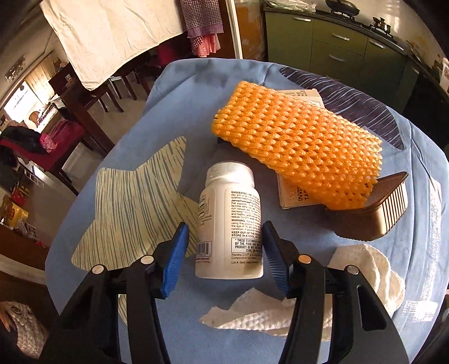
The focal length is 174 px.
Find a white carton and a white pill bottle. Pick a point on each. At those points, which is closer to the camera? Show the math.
White carton: pixel (292, 196), depth ~ 13.7 cm
White pill bottle: pixel (230, 196), depth ~ 11.3 cm
Comparison: 11.3 < 13.7
Closer to the camera: white pill bottle
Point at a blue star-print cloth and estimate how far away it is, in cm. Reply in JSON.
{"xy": [182, 126], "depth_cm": 22.4}
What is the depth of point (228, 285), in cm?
12.4
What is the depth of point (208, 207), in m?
0.115
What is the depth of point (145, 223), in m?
0.163
